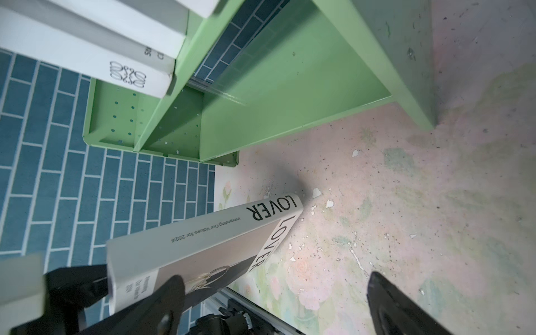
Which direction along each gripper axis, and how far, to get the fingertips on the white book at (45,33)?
left by 13.2 centimeters, up by 10.7 centimeters and forward by 7.5 centimeters
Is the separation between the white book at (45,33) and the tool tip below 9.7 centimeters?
no
